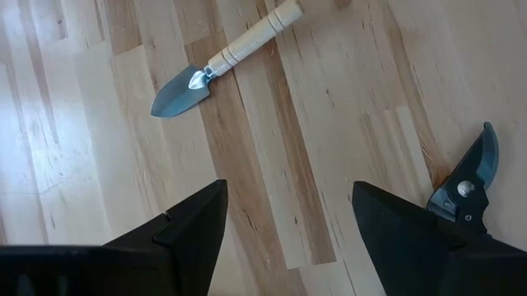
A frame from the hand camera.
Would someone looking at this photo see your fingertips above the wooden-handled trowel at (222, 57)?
No.
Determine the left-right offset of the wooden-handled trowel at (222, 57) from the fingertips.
1.9 inches to the left.
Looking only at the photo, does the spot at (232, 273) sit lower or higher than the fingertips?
Lower.
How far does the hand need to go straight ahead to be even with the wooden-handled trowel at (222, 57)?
6.1 inches.
